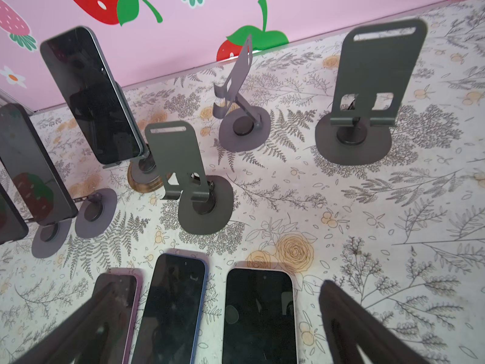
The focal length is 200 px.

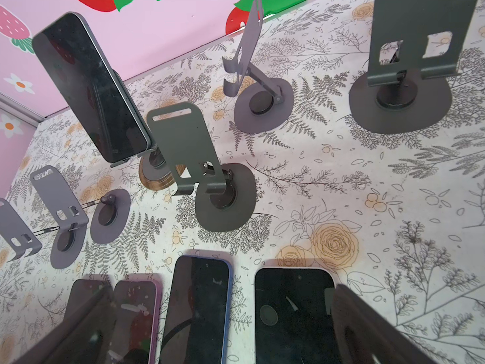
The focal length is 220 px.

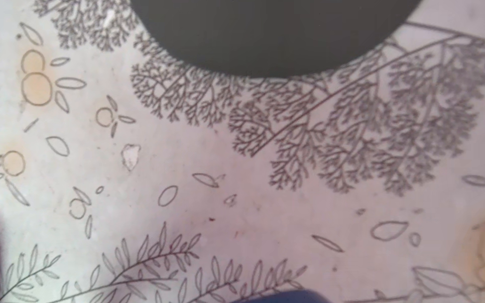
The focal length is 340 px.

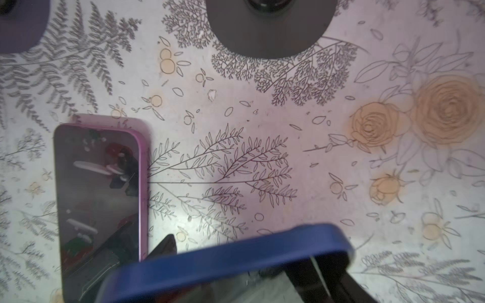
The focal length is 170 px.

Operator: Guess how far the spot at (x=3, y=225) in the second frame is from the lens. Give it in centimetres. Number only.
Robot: 28.4
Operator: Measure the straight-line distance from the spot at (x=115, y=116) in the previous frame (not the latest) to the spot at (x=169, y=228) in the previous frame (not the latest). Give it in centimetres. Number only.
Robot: 3.6
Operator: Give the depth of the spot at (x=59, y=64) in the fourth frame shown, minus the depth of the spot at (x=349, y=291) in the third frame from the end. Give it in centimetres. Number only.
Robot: 3.8
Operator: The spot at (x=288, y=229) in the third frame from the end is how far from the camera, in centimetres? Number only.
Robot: 23.2
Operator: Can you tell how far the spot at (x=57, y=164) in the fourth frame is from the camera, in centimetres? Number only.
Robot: 12.7
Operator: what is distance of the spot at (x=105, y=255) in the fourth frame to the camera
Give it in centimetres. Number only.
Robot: 13.1
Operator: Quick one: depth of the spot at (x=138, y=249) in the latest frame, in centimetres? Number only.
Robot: 12.6
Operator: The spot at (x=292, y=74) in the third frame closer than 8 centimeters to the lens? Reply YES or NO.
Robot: NO.
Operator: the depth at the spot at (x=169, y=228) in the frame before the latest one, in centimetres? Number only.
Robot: 9.8
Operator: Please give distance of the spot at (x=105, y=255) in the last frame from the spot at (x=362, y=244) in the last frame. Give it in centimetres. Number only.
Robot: 18.8
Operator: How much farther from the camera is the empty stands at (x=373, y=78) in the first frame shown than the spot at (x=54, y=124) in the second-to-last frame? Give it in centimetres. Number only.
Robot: 10.2
